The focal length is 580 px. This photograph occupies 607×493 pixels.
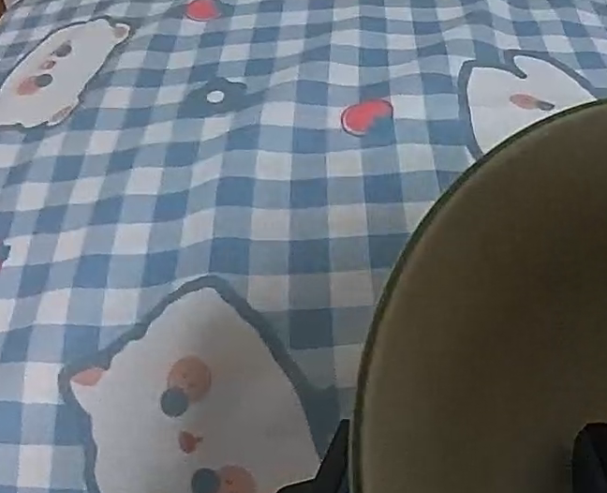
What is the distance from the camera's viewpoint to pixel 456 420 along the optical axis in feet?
0.297

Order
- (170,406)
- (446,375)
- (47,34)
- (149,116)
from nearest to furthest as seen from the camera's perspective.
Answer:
(446,375) → (170,406) → (149,116) → (47,34)

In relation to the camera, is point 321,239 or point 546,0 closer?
point 321,239

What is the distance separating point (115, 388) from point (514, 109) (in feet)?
0.663

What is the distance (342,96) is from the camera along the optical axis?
259 mm

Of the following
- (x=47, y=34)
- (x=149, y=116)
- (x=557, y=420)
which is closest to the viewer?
(x=557, y=420)

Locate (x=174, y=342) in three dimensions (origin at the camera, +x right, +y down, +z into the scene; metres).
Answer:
(-0.045, 0.032, 0.194)

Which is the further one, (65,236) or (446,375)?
(65,236)

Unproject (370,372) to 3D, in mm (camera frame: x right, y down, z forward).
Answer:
(8, 16, 71)

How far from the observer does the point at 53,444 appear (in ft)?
0.581

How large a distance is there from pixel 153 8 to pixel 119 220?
0.547ft

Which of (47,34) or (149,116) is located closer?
(149,116)

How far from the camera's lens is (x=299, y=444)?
0.169m

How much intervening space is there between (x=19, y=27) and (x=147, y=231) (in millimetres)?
234

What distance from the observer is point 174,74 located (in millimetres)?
283

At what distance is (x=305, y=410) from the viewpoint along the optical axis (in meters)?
0.175

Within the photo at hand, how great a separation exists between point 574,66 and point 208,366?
227mm

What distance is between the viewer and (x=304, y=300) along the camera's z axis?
0.198 metres

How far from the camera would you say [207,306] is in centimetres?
20.1

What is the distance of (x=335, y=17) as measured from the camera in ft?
0.986

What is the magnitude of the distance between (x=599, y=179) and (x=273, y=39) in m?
0.232

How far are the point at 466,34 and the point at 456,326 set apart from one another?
23.9cm

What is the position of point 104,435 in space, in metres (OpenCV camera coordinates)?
(-0.069, 0.059, 0.178)
